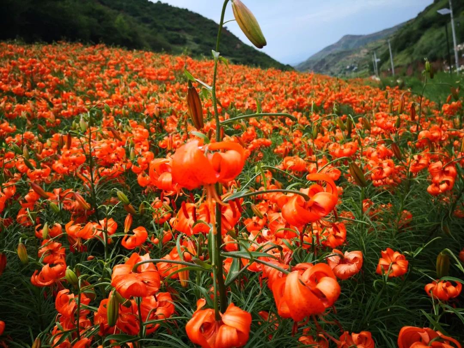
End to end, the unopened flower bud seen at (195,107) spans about 1.8 in.
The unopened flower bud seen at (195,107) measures 0.5 in across.
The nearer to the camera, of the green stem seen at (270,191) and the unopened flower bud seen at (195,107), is the green stem.
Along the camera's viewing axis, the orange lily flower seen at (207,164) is 13.3 in out.
